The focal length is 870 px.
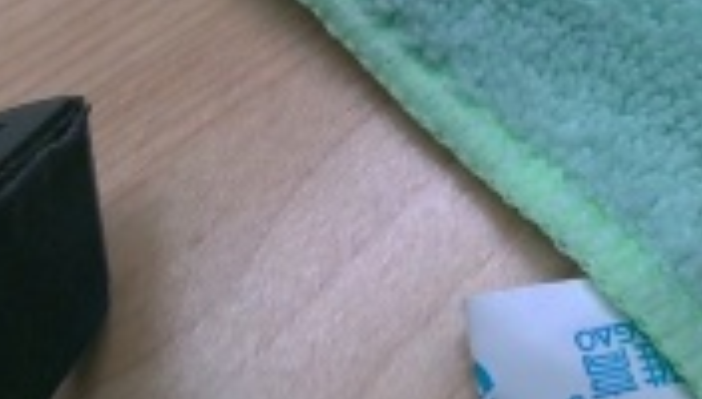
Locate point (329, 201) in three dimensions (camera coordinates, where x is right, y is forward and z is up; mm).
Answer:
(-2, 104, 0)

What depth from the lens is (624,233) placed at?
3.56 inches

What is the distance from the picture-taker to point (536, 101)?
0.315 ft

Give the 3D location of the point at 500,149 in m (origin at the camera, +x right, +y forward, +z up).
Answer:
(0.017, 0.095, 0.006)

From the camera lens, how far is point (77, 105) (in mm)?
87

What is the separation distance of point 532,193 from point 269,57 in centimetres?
3.9

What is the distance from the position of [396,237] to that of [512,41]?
0.03 metres

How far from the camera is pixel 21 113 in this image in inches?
3.35

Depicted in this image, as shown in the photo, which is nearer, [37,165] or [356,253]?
[37,165]

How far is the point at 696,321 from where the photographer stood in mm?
87

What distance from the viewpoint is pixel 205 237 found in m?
0.10

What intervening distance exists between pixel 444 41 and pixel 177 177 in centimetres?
3.6

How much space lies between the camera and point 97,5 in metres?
0.12

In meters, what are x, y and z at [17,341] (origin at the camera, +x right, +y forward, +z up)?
(-0.028, 0.077, -0.012)

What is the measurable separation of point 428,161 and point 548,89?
0.054ft

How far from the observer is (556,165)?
0.307 ft

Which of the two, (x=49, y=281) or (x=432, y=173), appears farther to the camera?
(x=432, y=173)

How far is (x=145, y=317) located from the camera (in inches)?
3.97

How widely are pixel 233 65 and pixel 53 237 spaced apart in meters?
0.04

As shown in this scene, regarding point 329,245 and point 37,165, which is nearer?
point 37,165

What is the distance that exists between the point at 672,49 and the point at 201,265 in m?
0.06
